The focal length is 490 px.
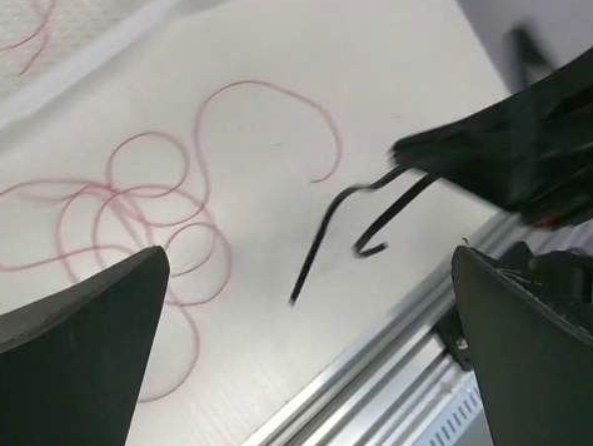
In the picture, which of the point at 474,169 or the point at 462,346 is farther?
the point at 462,346

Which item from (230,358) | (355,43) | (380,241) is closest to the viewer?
(230,358)

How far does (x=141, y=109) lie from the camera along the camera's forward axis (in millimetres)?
476

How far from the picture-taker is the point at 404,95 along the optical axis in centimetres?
62.8

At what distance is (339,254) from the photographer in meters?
0.54

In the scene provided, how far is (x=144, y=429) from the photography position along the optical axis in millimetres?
429

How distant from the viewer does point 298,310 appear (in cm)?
51.1

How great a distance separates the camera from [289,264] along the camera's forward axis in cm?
51.6

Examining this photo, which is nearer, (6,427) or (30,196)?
(6,427)

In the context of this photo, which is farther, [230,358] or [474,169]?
[230,358]

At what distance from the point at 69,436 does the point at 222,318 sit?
385 millimetres

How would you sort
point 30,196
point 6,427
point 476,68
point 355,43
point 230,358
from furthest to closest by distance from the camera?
point 476,68
point 355,43
point 230,358
point 30,196
point 6,427

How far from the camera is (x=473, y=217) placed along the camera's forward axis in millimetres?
643

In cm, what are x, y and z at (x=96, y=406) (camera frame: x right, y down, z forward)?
(-4.2, 3.8, 10.6)

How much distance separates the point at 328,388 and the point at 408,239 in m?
0.20

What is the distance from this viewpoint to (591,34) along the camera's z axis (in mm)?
656

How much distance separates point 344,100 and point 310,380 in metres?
0.32

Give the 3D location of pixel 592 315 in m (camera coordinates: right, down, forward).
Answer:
(0.055, 0.017, 0.090)

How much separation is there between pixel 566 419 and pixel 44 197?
0.43m

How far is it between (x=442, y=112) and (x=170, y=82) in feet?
1.19

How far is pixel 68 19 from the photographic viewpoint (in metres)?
0.45

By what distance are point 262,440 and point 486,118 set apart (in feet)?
1.19

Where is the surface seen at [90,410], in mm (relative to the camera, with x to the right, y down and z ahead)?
(-42, 38, 102)
